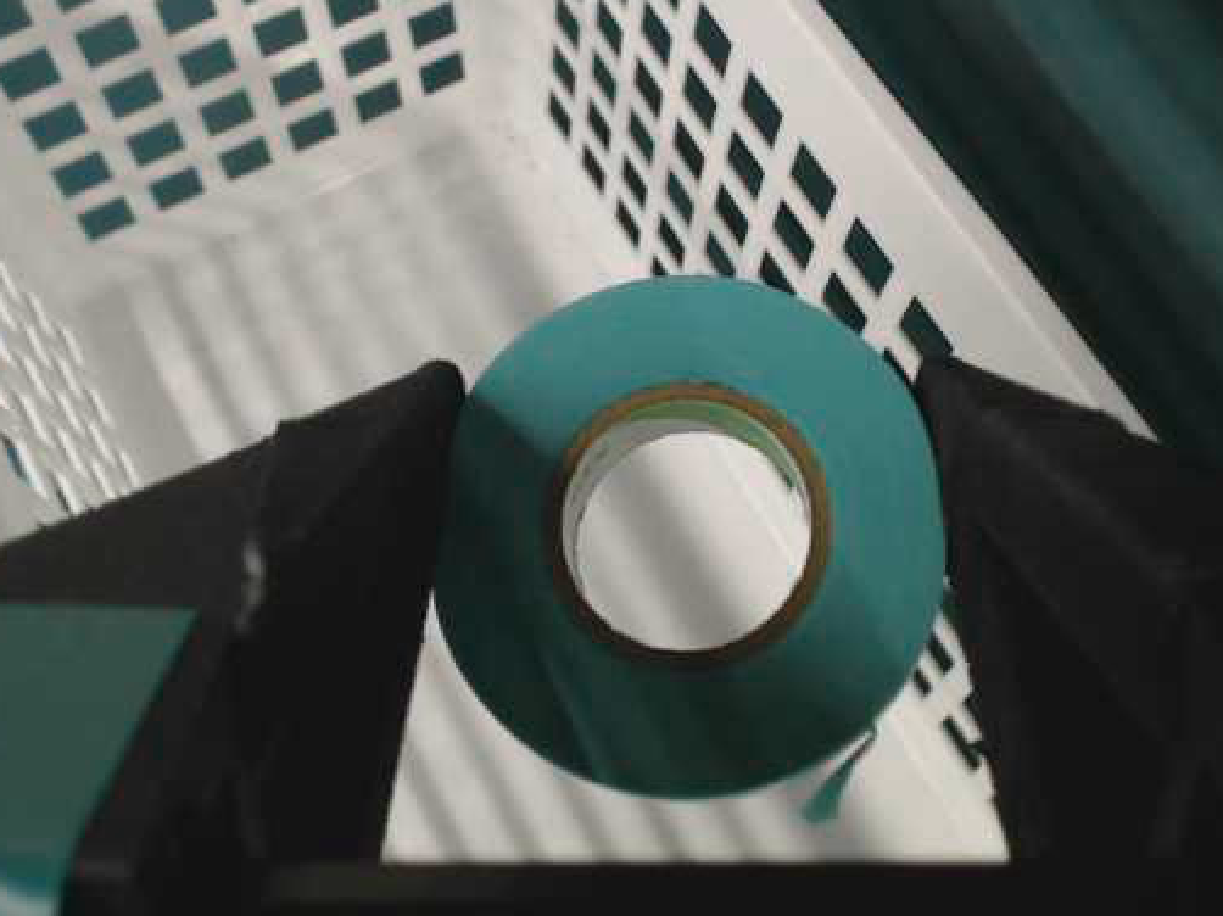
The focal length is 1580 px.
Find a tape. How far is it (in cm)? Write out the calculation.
Location: (646, 361)
Opposite edges: (663, 796), (726, 281)
Span in the image = √((726 − 663)² + (796 − 281)²) = 519 px
Real span ≈ 4.7 cm
Depth = focal length × real span ÷ span in the image = 1580 × 4.7 ÷ 519 = 14.3 cm
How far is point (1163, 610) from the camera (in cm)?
9.8
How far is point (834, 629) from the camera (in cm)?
13.9
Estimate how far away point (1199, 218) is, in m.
0.33
